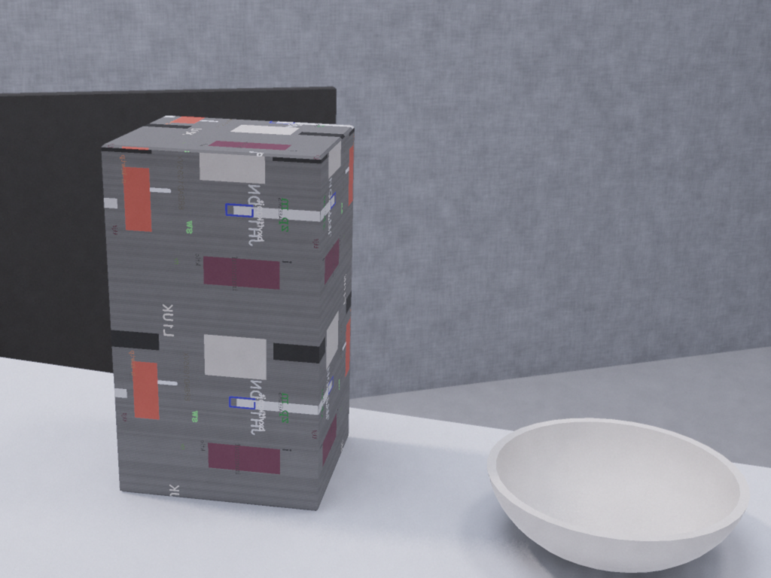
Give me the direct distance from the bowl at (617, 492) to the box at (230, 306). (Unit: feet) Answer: 0.5 feet
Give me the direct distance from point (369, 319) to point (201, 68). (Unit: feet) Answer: 2.8 feet
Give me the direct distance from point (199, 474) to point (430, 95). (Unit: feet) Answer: 8.7 feet
